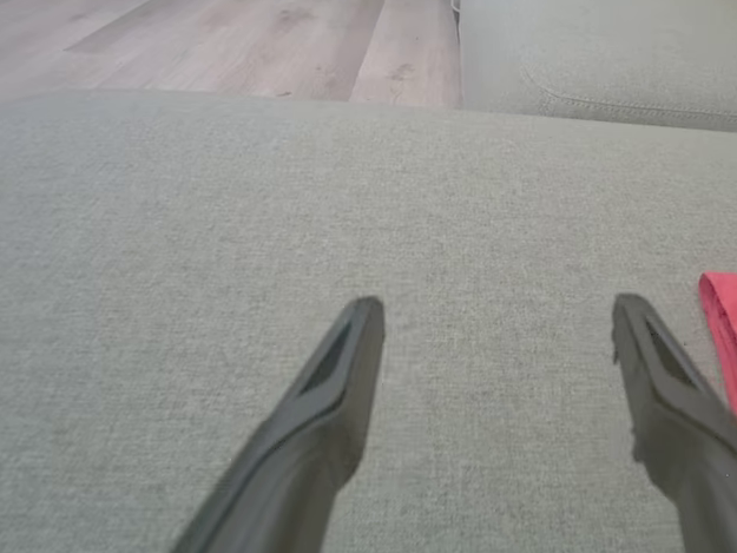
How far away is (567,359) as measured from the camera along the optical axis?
0.22 metres

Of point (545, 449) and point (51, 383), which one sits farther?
point (51, 383)

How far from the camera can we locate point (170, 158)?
361mm

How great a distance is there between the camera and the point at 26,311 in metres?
0.26

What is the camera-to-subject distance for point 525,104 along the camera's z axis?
62.3 cm

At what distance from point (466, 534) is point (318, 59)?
1.58m

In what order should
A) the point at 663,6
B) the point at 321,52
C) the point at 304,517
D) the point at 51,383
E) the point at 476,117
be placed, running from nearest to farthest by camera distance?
the point at 304,517
the point at 51,383
the point at 476,117
the point at 663,6
the point at 321,52

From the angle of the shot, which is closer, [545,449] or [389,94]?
[545,449]

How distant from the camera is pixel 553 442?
0.20 meters

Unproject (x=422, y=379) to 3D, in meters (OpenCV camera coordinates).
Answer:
(0.021, 0.039, 0.220)

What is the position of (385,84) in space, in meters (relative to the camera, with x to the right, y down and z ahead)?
(0.043, -0.487, 1.471)

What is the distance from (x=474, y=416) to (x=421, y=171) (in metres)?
0.18

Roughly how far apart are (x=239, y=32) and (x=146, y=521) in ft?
5.80

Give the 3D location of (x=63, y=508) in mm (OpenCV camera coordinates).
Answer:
(-91, 70, 195)

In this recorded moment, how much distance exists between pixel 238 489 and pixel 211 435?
0.479ft

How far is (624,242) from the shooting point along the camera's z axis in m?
0.28

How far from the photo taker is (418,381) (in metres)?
0.22

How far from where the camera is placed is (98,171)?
351mm

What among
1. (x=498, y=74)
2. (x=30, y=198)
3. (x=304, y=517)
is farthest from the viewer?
(x=498, y=74)

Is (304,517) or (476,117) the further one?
(476,117)

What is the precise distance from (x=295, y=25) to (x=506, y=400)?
1.84m

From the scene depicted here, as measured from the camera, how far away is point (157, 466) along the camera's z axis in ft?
0.67

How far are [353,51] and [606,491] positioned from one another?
1651mm
